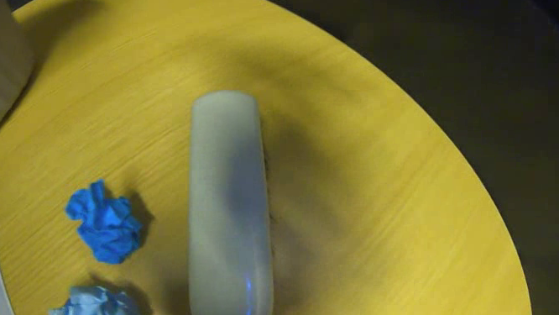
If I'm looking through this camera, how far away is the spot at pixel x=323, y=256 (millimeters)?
It's 161 millimeters away.

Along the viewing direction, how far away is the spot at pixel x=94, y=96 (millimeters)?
About 184 millimeters.

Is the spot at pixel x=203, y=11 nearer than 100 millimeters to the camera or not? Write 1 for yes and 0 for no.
0

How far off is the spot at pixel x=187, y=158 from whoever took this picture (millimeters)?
172 millimeters from the camera.

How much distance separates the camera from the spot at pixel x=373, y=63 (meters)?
Estimated at 0.256 meters.

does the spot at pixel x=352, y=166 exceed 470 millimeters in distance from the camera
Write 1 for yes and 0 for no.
0

